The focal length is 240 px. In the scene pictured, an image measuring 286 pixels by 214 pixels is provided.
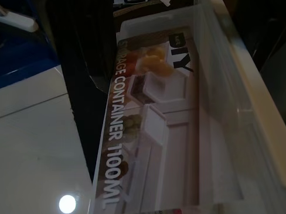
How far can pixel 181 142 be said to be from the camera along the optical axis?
7.9 centimetres

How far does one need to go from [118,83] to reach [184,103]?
0.027 metres

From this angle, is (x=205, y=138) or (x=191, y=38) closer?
(x=205, y=138)

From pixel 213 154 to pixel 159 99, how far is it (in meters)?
0.027

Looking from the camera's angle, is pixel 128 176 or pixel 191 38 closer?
pixel 128 176

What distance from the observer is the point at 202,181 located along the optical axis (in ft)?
0.236

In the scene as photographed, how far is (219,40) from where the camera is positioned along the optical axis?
0.087 m

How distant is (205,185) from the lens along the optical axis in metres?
0.071

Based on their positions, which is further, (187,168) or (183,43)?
(183,43)

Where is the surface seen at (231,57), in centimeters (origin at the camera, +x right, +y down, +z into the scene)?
(2.9, -1.6, 7.7)

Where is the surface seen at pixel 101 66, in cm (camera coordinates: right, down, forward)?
(-1.5, -1.5, 8.9)

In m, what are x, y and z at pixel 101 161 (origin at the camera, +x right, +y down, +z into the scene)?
(-0.013, 0.017, 0.073)

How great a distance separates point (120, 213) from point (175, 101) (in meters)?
0.042

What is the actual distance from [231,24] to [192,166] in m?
0.054

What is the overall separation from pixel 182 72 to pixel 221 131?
0.092 feet

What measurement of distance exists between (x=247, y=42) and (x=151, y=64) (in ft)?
0.121

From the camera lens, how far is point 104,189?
69mm

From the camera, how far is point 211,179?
0.237 feet

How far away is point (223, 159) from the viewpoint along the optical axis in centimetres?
7.5

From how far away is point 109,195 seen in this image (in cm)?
6.8

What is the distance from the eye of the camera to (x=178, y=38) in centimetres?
11.0
